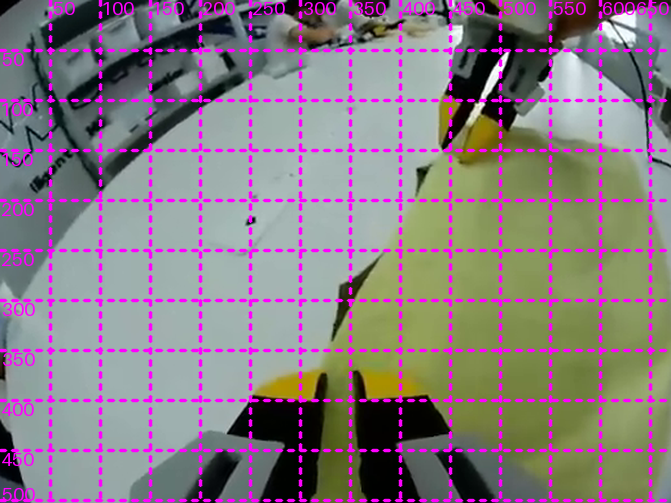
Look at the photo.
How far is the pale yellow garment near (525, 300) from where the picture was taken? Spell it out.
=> Twelve centimetres
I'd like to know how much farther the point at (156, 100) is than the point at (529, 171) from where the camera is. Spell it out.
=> One hundred forty-one centimetres
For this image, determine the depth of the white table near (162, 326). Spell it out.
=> Seventeen centimetres
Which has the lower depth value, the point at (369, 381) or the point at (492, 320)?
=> The point at (369, 381)
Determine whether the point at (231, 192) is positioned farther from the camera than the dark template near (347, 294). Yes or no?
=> Yes
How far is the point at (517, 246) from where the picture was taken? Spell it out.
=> Fourteen centimetres
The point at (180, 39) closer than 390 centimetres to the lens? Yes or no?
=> Yes
